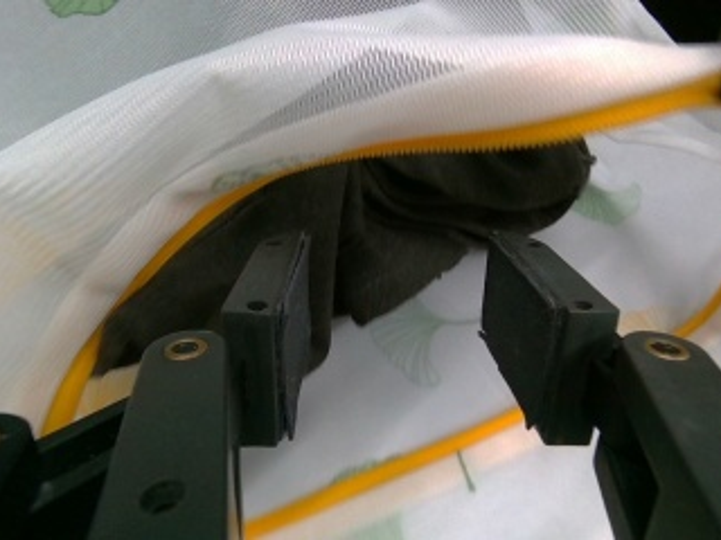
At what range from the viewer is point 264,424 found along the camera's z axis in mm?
80

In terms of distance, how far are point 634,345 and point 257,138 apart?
0.241 feet

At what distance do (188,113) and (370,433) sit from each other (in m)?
0.12

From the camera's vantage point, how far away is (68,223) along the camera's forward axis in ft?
0.33

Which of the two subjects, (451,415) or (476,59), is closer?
(476,59)

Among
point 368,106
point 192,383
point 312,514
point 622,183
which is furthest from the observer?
point 622,183

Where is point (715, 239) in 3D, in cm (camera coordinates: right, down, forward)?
(20.4, -1.7, 27.7)

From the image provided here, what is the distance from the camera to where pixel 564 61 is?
0.266ft

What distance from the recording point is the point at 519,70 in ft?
0.27

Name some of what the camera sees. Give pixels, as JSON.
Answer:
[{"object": "dark garment", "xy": [420, 226]}, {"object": "yellow zip", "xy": [476, 142]}]

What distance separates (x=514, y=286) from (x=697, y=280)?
22.8cm

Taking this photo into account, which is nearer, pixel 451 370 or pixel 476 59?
pixel 476 59

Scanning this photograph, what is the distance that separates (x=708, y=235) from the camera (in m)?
0.28

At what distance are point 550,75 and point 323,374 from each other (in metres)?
0.13

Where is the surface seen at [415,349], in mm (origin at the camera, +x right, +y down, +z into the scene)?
(22, 32, 198)

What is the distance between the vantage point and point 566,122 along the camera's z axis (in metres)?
0.09

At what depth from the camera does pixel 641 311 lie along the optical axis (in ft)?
0.79

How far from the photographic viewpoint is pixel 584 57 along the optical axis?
0.08 m
